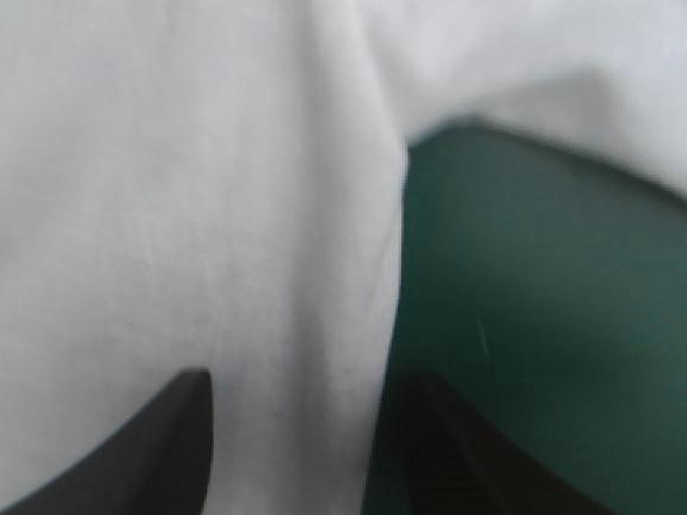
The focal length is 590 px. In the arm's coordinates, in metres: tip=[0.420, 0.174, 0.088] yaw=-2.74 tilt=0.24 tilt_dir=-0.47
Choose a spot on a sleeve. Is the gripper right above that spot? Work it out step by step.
Sleeve: at (582, 74)
Going straight down, the gripper lands at: (313, 403)
Gap right in the picture ≈ 0.048 m
Gap up in the picture ≈ 0.069 m
Picture right, in the arm's axes = (cos(yaw), sin(yaw)) = (cos(-2.74), sin(-2.74)) = (-0.920, -0.391)
Picture up, in the arm's axes = (-sin(yaw), cos(yaw)) = (0.391, -0.920)
Move = gap right × picture right + gap up × picture up = 0.048 × (-0.920, -0.391) + 0.069 × (0.391, -0.920) = (-0.017, -0.082) m
Target = tip + move = (0.420, 0.174) + (-0.017, -0.082) = (0.403, 0.092) m
Length of the move = √((-0.017)² + (-0.082)²) = 0.084 m
Lined up (within 0.02 m)? 0.084 ≥ 0.02, so no
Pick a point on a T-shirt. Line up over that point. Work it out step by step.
T-shirt: at (163, 179)
Going straight down, the gripper lands at: (313, 403)
Gap right in the picture ≈ -0.032 m
Gap up in the picture ≈ 0.047 m
Picture right, in the arm's axes = (cos(yaw), sin(yaw)) = (cos(-2.74), sin(-2.74)) = (-0.920, -0.391)
Picture up, in the arm's axes = (-sin(yaw), cos(yaw)) = (0.391, -0.920)
Move = gap right × picture right + gap up × picture up = -0.032 × (-0.920, -0.391) + 0.047 × (0.391, -0.920) = (0.048, -0.031) m
Target = tip + move = (0.420, 0.174) + (0.048, -0.031) = (0.468, 0.143) m
Length of the move = √(0.048² + (-0.031)²) = 0.057 m
Lined up to begin with (within 0.02 m)? 0.057 ≥ 0.02, so no
